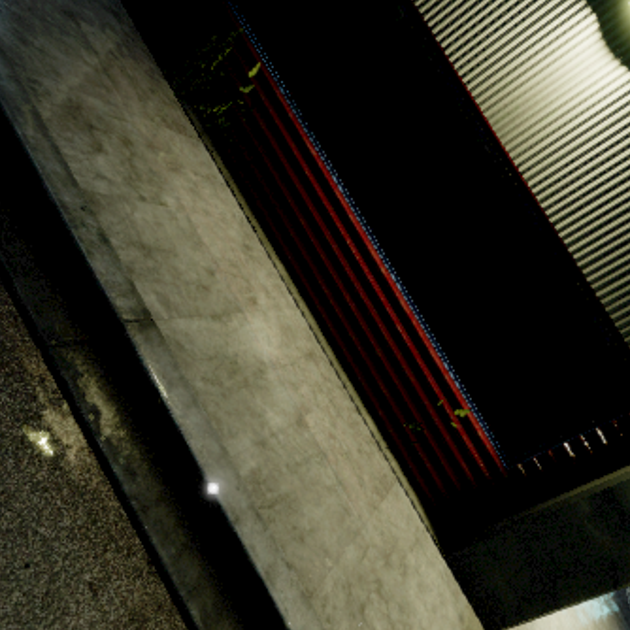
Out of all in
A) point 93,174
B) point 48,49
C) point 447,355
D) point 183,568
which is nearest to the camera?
point 183,568

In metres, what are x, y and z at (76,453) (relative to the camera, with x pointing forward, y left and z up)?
(3.13, 1.26, -0.74)

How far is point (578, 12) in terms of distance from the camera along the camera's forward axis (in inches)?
228

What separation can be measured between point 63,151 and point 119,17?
3.10 metres

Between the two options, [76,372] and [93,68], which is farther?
[93,68]

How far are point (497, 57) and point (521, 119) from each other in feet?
2.13

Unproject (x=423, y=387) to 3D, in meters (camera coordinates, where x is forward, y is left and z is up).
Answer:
(6.42, -1.16, -0.80)

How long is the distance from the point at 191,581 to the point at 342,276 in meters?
4.09

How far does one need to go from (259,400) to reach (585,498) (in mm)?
3441

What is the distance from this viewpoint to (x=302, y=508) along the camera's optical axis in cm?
417

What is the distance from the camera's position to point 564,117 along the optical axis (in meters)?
5.86

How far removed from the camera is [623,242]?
5.72 m

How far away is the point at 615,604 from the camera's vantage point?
41.3 feet

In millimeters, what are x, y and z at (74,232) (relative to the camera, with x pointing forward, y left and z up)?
(3711, 1462, 483)

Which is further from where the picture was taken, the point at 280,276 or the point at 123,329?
the point at 280,276

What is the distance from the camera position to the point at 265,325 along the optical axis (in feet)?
17.5

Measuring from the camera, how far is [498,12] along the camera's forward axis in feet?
19.8

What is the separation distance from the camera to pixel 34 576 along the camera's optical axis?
2546 millimetres

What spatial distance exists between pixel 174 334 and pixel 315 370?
2.00 meters

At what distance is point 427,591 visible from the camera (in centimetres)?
512

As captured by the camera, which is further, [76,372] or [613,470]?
[613,470]

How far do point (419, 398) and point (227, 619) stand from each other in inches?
144

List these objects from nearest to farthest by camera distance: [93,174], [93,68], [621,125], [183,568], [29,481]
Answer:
1. [29,481]
2. [183,568]
3. [93,174]
4. [93,68]
5. [621,125]
